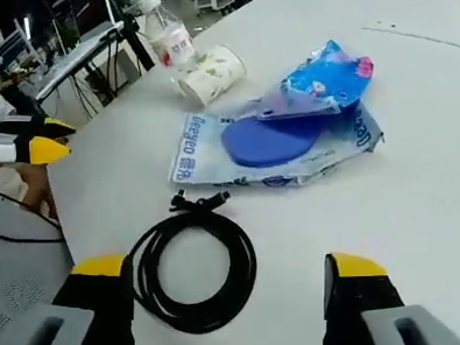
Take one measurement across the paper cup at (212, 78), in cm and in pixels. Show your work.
Actual span ≈ 5.4 cm
Edges: (199, 61), (223, 91)
Apparent span = √((223 - 199)² + (91 - 61)²) = 38 px
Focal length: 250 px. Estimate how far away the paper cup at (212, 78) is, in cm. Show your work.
Distance = focal length × actual span / apparent span = 250 × 5.4 / 38 = 35.5 cm
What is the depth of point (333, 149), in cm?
20.1
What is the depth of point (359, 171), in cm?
18.8
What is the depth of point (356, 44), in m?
0.325
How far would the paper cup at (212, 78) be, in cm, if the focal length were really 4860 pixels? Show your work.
Distance = focal length × actual span / apparent span = 4860 × 5.4 / 38 = 690.6 cm
